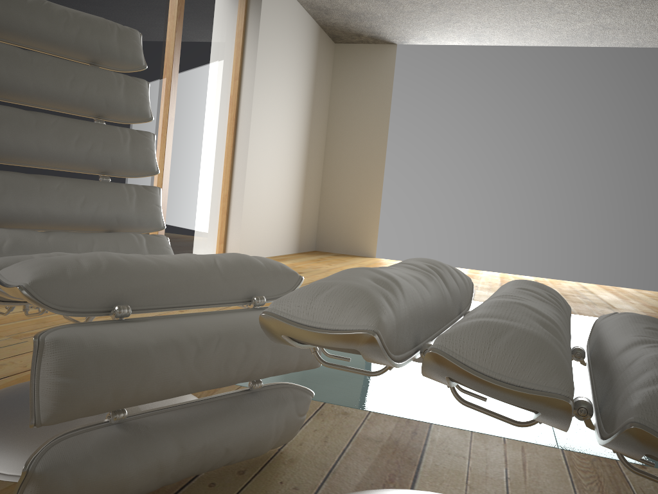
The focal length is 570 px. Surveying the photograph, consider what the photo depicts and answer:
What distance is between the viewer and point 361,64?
661 cm

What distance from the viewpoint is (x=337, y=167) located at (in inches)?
264

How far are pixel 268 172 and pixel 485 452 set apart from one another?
163 inches

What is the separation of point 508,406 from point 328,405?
53 centimetres

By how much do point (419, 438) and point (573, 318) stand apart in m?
2.41

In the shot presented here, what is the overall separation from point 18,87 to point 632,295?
5211mm

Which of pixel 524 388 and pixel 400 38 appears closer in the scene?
pixel 524 388

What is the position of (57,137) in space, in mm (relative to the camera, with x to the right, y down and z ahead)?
(-648, -221, 1358)

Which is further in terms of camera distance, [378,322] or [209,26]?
[209,26]

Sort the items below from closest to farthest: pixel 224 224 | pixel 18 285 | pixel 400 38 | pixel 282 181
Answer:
1. pixel 18 285
2. pixel 224 224
3. pixel 282 181
4. pixel 400 38

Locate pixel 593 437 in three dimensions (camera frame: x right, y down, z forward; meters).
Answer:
(0.66, 0.52, 1.42)

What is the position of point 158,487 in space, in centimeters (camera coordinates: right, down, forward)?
(-27, 41, 92)

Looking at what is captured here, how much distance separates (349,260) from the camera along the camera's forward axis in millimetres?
5854

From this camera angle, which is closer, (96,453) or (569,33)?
(96,453)

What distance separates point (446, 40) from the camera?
6.16 metres

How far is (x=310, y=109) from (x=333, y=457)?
5.26m

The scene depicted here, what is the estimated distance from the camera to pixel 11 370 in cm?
150

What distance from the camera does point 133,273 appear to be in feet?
3.02

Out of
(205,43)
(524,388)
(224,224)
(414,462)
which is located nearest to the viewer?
(524,388)

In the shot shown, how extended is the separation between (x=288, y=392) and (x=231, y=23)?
13.1ft

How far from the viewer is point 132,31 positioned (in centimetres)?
163

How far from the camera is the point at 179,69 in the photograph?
3898 mm

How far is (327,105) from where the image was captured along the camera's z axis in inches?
262
